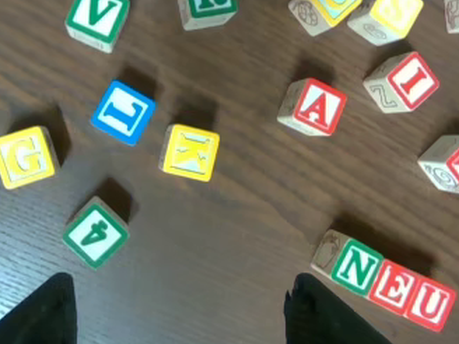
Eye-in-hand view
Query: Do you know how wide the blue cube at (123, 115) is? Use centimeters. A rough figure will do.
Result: 3 centimeters
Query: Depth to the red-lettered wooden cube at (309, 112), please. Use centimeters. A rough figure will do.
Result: 29 centimeters
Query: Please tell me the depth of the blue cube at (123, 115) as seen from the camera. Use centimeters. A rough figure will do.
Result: 27 centimeters
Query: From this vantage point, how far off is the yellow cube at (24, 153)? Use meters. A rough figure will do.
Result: 0.26 meters
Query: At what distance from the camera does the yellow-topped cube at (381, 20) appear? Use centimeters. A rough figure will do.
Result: 30 centimeters
